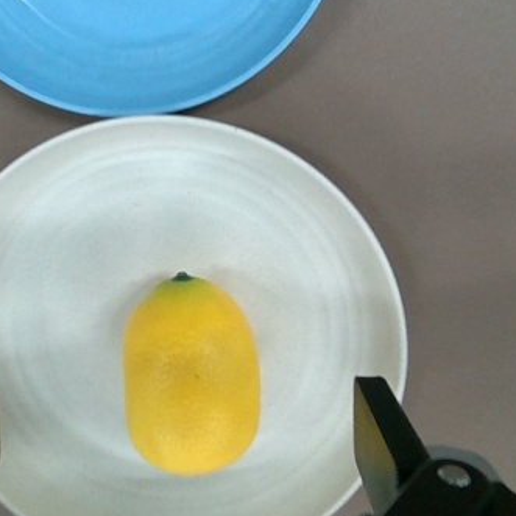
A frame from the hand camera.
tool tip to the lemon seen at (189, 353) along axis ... 8 cm
